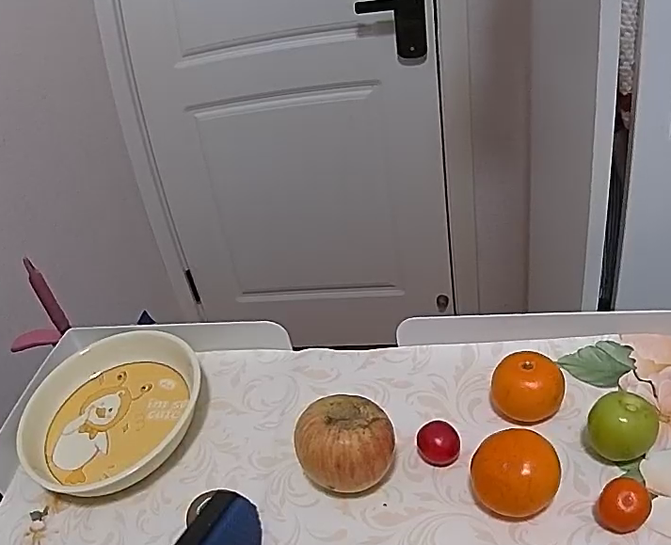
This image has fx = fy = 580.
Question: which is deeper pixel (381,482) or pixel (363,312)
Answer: Pixel (363,312) is further away.

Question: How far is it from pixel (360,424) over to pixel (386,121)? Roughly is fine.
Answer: It comes to 1.0 m.

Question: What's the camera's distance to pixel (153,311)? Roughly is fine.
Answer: 1.6 m or so.

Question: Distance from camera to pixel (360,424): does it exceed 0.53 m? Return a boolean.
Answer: false

